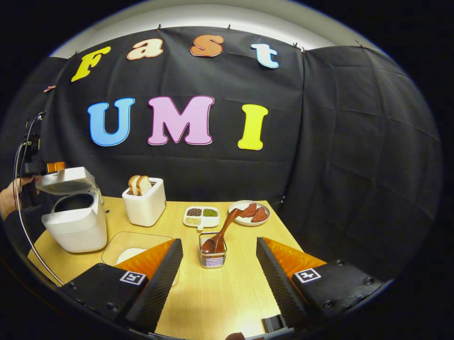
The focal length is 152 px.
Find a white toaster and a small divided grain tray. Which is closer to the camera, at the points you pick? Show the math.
White toaster: at (145, 203), depth: about 52.3 cm
Small divided grain tray: at (201, 217), depth: about 65.2 cm
Depths: 52.3 < 65.2
Answer: white toaster
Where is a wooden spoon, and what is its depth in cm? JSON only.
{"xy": [224, 229], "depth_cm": 42.3}
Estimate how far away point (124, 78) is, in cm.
59.3
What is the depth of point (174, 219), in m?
0.638
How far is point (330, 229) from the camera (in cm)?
64.7
